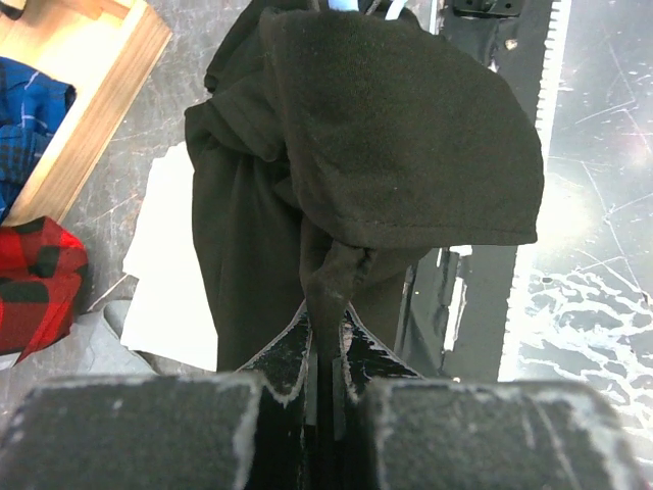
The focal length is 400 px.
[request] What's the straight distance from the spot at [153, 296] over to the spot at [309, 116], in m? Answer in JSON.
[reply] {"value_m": 0.396}
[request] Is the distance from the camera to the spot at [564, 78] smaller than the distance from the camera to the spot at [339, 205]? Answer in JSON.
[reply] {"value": false}
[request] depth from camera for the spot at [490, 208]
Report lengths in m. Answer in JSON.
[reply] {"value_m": 0.109}
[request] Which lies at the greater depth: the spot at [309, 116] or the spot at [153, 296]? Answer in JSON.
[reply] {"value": "spot at [153, 296]"}
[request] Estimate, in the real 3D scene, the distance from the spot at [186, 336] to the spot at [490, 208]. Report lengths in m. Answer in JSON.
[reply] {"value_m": 0.377}
